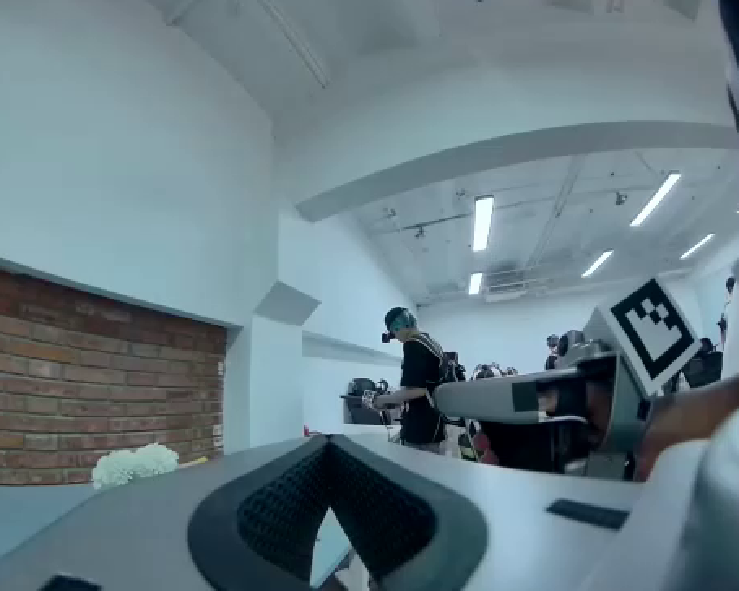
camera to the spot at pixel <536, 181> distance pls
269.6 cm or so.
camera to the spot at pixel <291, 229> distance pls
128.4 cm or so.
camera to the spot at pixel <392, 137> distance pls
126.5 cm or so.
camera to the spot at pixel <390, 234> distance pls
343.2 cm or so.
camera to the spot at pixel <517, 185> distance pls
278.6 cm or so.
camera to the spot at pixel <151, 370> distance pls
71.0 cm or so.
